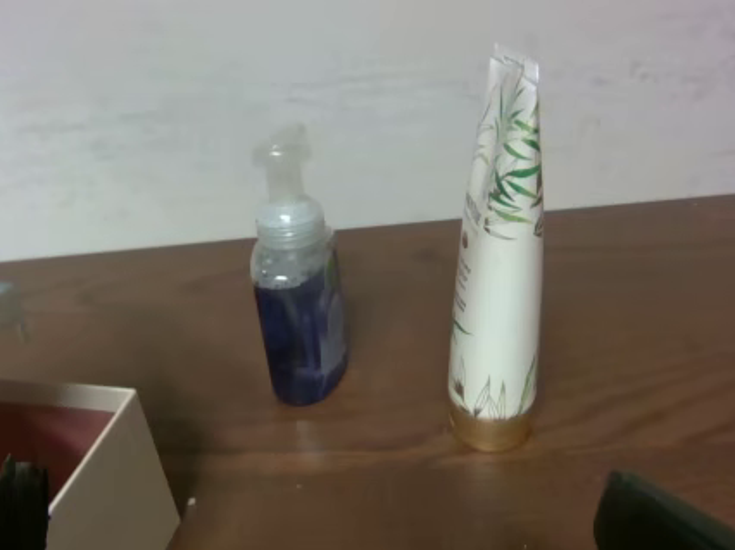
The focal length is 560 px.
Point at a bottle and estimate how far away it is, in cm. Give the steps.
Position in the image: (295, 268)
Edges: (250, 271), (338, 260)
Size in the image = √((338 - 250)² + (271 - 260)²) = 89 px
True size ≈ 5.6 cm
Distance = focal length · true size / size in the image = 560 · 5.6 / 89 = 35.2 cm
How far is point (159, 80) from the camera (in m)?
0.517
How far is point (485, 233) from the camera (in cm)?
26.1
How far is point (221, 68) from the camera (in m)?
0.511
